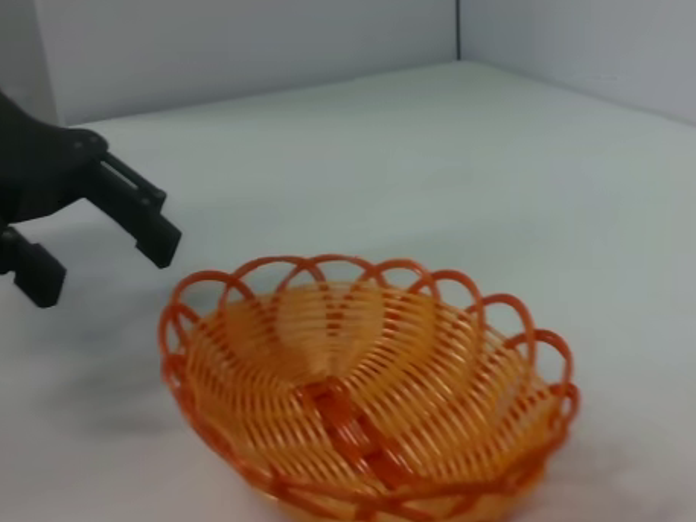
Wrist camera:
Input: From this vantage point, how far off is the spot at 212,393 (m)? Tell me briefly.
Output: The camera depth at the spot at 212,393 is 0.333 m.
Input: Check the photo: how much farther is the spot at 536,277 than the spot at 393,361 (m)? Use a full sentence.
Output: The depth gap between the spot at 393,361 and the farther spot at 536,277 is 0.089 m.
Input: Which is nearer to the camera, would you say: the spot at 529,264 or the spot at 258,410? Use a full sentence.
Output: Of the spot at 529,264 and the spot at 258,410, the lower depth value goes to the spot at 258,410.
Input: Which is further off, the spot at 357,201 or the spot at 459,443? Use a full sentence.
Output: Of the spot at 357,201 and the spot at 459,443, the one sitting further away is the spot at 357,201.
